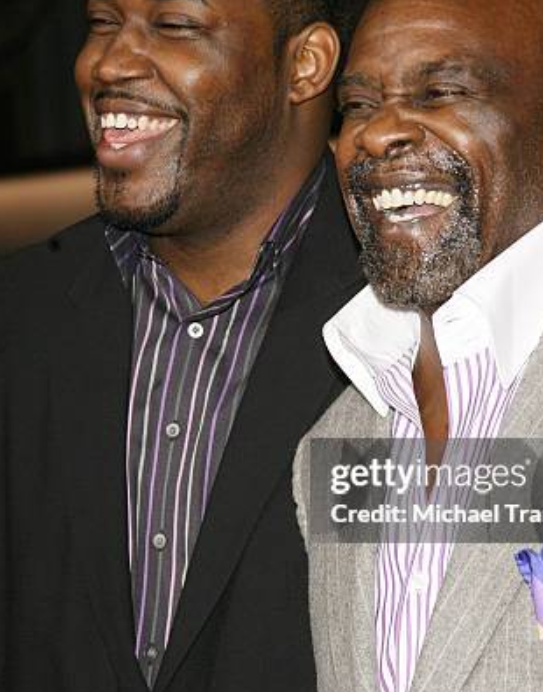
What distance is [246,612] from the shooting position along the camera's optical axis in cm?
234

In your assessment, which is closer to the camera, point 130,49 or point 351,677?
point 351,677

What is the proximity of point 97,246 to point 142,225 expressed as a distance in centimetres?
19

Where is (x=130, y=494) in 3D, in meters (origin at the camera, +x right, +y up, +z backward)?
(-0.19, -0.20, -2.48)

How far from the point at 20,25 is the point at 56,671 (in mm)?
6614

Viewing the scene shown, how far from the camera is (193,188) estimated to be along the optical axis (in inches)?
102

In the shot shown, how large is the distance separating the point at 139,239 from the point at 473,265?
0.76m

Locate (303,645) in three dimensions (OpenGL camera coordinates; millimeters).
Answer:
(41, -382, -2334)

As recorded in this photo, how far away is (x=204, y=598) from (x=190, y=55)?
0.76 m

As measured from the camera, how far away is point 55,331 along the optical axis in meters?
2.62

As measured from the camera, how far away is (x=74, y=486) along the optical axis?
2482 millimetres

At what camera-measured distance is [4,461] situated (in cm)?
256

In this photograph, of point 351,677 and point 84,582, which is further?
point 84,582

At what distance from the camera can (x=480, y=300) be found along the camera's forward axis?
2.06 metres

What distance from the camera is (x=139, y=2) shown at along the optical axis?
101 inches

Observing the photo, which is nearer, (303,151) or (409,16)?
(409,16)

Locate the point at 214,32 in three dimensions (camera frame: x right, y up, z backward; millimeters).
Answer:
(-81, 443, -2578)

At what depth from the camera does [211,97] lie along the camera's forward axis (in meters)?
2.57

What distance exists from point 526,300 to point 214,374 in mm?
627

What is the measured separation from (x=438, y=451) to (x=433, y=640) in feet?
0.83

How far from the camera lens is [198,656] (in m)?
2.35
